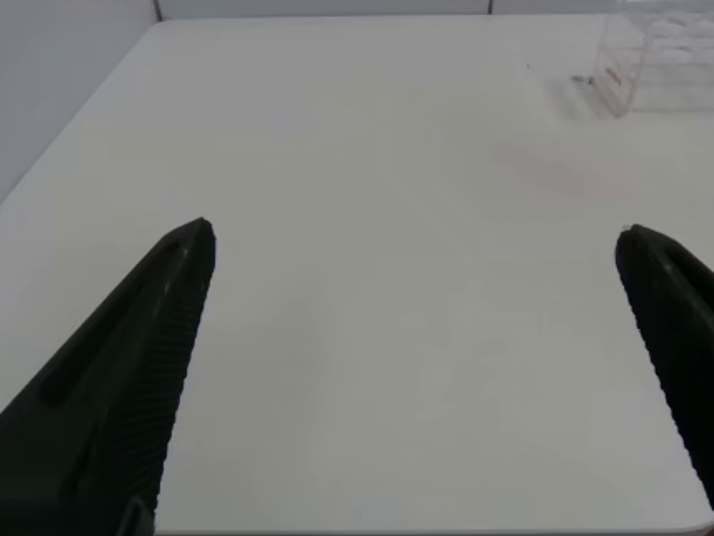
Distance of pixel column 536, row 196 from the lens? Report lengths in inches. 14.2 inches
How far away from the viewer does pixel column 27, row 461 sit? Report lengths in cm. 6.5 centimeters
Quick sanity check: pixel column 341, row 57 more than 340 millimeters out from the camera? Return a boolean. true
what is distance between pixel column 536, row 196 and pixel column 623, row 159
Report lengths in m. 0.086 meters
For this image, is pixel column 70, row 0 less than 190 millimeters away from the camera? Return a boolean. false
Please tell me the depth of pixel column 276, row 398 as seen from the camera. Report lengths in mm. 255 millimeters
